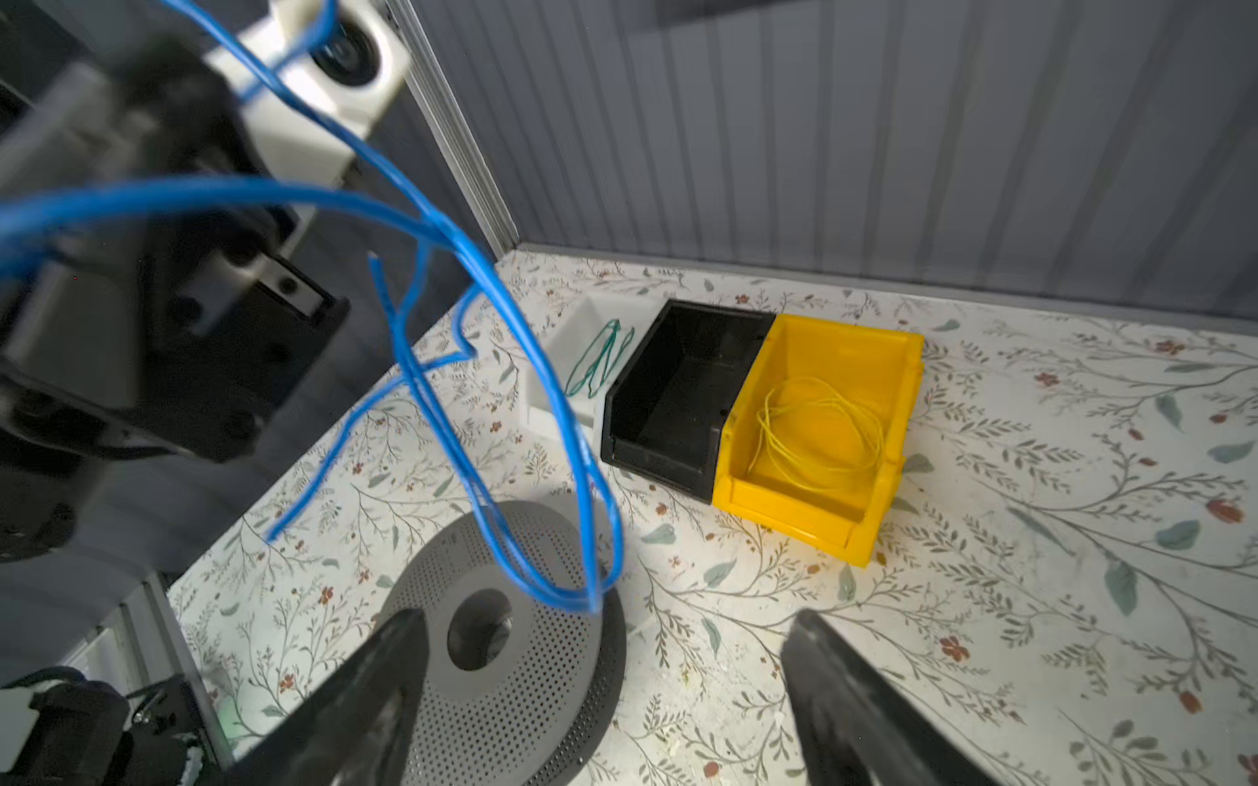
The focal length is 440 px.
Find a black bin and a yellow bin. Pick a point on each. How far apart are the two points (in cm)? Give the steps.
Black bin: pixel (675, 388), depth ≈ 51.2 cm
Yellow bin: pixel (867, 361), depth ≈ 40.1 cm
Difference across the image ≈ 16.0 cm
Depth difference = 51.2 − 40.1 = 11.1 cm
Straight-line distance = √(difference across the image² + depth difference²) = √(16.0² + 11.1²) = 19.5 cm
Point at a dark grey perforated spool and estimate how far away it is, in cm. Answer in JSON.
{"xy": [513, 722], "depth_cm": 29.0}
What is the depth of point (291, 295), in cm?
14.8
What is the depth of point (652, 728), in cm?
32.0
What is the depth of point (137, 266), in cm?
7.9
